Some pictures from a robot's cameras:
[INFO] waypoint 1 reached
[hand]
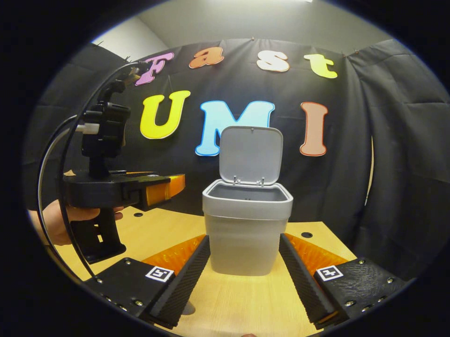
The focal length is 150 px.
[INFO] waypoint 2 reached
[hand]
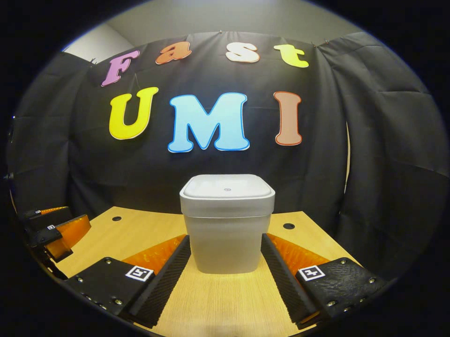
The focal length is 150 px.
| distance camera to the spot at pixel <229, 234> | 10.7 inches. |
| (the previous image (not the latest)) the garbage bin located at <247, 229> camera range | 11.4 inches. |
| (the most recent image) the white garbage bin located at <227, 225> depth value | 10.5 inches. |
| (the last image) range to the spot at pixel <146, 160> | 25.0 inches. |
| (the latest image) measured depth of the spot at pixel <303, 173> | 27.1 inches. |
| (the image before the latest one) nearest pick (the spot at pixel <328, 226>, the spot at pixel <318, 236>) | The spot at pixel <318, 236>. |
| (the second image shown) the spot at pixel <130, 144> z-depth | 24.4 inches. |
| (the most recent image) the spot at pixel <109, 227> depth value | 18.5 inches. |
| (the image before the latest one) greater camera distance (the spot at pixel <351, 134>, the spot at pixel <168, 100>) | The spot at pixel <168, 100>. |
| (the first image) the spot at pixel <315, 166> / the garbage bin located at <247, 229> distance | 20.9 inches. |
